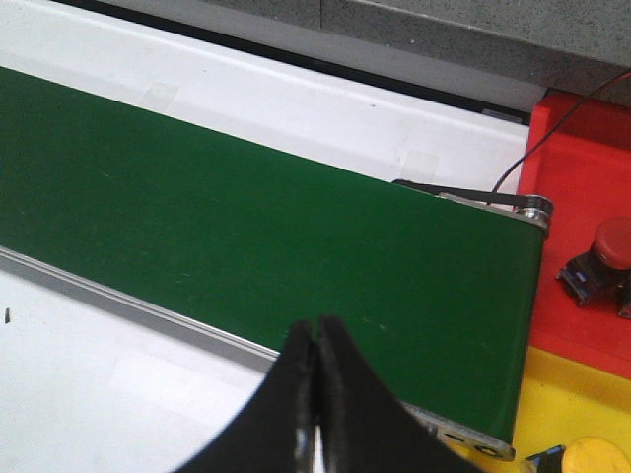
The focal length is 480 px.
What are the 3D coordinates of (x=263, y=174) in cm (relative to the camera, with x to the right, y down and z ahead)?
(-3.7, -3.8, 36.7)

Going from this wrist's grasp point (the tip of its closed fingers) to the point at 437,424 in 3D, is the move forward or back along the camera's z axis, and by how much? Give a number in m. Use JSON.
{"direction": "forward", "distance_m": 0.160}

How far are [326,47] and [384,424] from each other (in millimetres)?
482

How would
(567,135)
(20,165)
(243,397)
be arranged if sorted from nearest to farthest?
(243,397)
(20,165)
(567,135)

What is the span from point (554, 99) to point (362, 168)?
18.5 cm

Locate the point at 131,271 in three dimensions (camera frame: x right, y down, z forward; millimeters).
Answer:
(-121, 31, 327)

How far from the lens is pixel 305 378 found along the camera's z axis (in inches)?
3.36

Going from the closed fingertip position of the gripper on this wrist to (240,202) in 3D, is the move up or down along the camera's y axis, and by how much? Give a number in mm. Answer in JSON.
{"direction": "up", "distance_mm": 49}

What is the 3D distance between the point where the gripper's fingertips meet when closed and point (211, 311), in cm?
20.8

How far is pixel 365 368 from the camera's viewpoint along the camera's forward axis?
0.290ft

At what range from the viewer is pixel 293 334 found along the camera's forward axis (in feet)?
0.338

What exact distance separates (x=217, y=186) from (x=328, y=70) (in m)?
0.230

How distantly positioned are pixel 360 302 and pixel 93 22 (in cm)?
47.8

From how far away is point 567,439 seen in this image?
332 millimetres

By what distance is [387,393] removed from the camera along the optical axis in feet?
0.266

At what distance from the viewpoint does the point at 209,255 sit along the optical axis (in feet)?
1.093

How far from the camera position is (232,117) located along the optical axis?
19.29 inches

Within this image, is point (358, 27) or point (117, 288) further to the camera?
point (358, 27)

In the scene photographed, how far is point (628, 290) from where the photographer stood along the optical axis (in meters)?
0.362

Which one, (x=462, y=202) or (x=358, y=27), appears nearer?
(x=462, y=202)

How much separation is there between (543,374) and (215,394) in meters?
0.235

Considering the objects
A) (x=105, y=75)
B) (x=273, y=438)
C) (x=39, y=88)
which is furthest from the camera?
(x=105, y=75)

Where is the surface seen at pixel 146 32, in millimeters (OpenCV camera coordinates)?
(-189, -221, 561)

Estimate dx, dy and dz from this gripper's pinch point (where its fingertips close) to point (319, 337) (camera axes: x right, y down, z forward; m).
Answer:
(-0.001, -0.009, -0.015)

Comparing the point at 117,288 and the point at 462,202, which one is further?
the point at 462,202

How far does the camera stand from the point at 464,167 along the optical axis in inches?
17.90

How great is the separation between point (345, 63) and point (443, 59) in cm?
10.9
